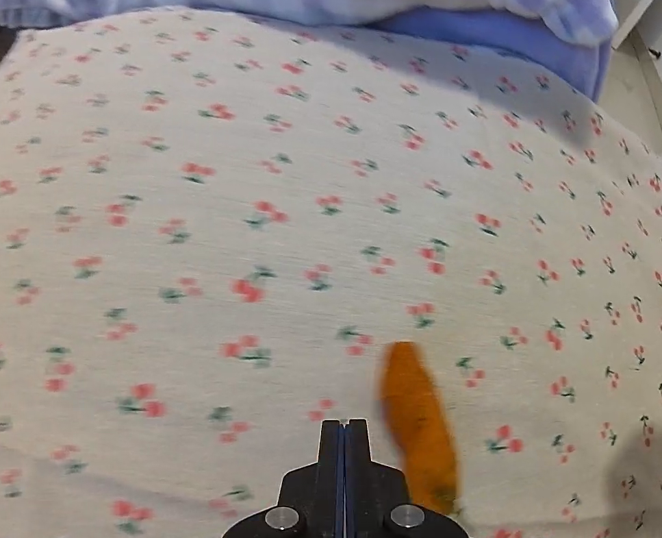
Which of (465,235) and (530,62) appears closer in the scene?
(465,235)

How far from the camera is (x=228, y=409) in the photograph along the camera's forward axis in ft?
0.50

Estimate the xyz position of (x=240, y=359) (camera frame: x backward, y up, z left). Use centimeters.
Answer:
(-16.4, -3.5, 3.6)

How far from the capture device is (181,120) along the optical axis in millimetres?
219

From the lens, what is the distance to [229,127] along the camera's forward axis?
0.727 ft

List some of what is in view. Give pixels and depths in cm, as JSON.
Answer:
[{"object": "cherry-print bed sheet", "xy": [194, 246], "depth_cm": 18.4}, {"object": "orange peel", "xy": [419, 424], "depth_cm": 15.4}]

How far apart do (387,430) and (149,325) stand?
0.11 meters

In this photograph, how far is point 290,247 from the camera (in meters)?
0.19

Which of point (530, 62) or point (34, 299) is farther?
point (530, 62)

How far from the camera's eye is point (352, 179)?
0.715 feet

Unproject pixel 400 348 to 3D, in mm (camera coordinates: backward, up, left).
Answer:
(-174, -33, -29)

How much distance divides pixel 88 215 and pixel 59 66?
0.520ft

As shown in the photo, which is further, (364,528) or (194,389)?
(194,389)

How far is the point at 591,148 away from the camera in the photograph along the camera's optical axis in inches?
10.69

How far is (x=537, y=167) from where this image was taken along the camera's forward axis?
254mm

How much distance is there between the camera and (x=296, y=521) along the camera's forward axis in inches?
2.50

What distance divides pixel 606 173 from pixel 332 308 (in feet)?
0.79

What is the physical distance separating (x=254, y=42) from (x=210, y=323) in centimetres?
20.5
